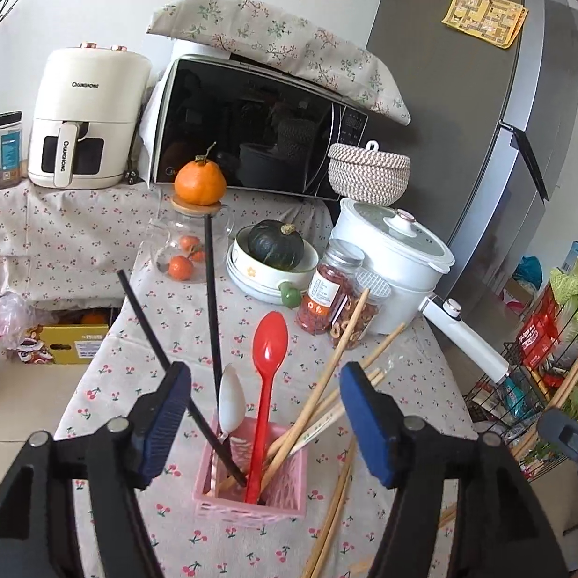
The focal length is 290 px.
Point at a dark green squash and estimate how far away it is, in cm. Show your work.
Location: (277, 253)
Endpoints: (247, 237), (303, 251)
Apparent span = sqrt((303 - 247)^2 + (251 - 237)^2) = 58 px
Real span ≈ 9.7 cm
Depth = focal length * real span / apparent span = 290 * 9.7 / 58 = 48.5 cm
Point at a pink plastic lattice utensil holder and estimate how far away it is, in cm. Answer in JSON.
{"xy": [285, 493], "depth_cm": 18.6}
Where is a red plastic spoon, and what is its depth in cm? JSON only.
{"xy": [266, 389], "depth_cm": 20.0}
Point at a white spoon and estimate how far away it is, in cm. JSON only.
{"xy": [231, 398], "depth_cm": 18.1}
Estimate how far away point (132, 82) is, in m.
0.39
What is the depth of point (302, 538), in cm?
20.4
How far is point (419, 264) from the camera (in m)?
0.39
